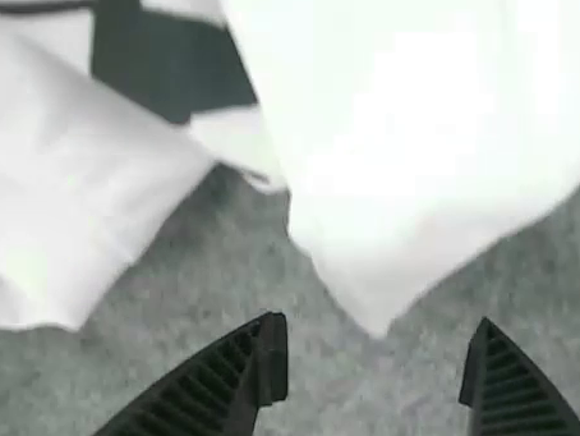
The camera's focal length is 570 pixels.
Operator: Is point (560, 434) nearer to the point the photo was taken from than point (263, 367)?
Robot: yep
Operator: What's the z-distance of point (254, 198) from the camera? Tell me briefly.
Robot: Looks like 146 millimeters.
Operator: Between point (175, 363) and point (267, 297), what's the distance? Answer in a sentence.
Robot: That's roughly 37 millimeters.
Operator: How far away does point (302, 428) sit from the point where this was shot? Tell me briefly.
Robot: Estimated at 180 millimeters.
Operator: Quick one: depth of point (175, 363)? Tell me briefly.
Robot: About 172 millimeters.
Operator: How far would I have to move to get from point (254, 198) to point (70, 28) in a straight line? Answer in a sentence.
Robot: It's about 65 millimeters.
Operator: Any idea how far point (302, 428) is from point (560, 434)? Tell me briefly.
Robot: Approximately 105 millimeters.
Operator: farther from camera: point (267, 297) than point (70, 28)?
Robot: yep
